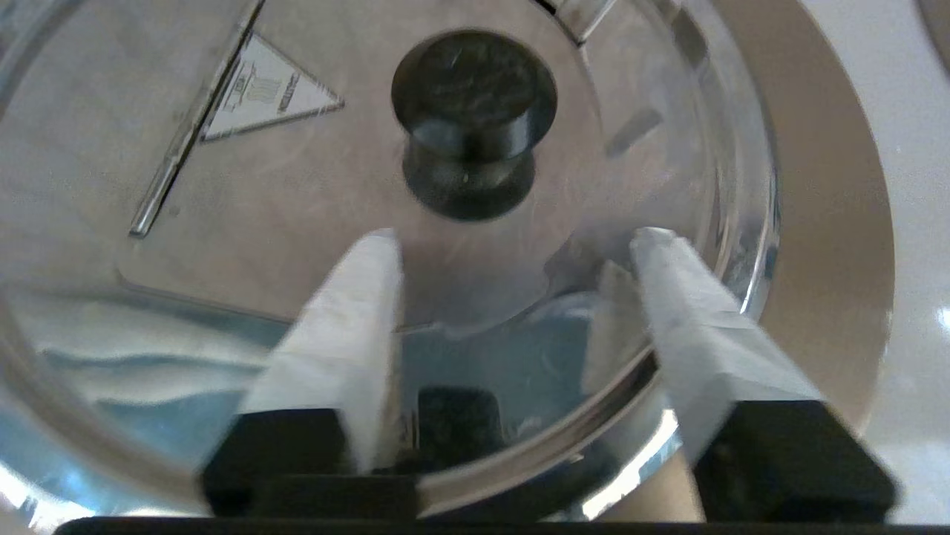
> From the camera's view, does putting your hand on the right side of the caution triangle @ (272, 95) and pushing move the caution triangle @ (272, 95) toward the black knob @ (473, 84)?
no
> If a reach ended at the caution triangle @ (272, 95) instead of the black knob @ (473, 84), which way must the arm go to fix it, left or right?
right
> Which side of the lid @ (232, 132) do I nudge, left or right, so it ends up farther from the middle of the image?
right
> If this picture were projected onto a screen, which side would the lid @ (232, 132) be on for the audience in front: left or right?
left
